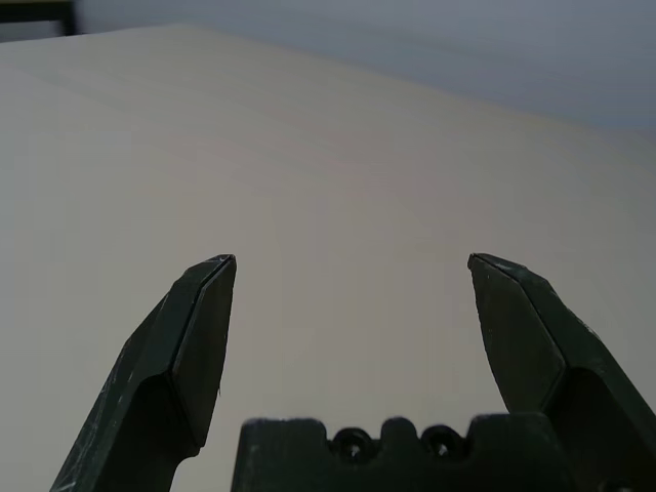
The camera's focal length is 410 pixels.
From where the picture was taken, point (x=626, y=32) is about 68.2 cm away.
The 3D distance between point (x=641, y=252) and point (x=580, y=255) comes to 8.4 cm.
The distance from the camera to point (x=475, y=381) comes out to 25.5 cm.
In terms of distance to the camera, between point (x=484, y=309) and point (x=235, y=134) the larger belongs to point (x=235, y=134).
Point (x=641, y=252) has a depth from the camera of 42.6 cm.
A straight line from point (x=626, y=32) to point (x=484, y=309) would be 83.4 cm long.
Point (x=404, y=290) appears at a camera distance of 31.9 cm.
The distance from the camera to point (x=580, y=255) comes out to 40.2 cm.
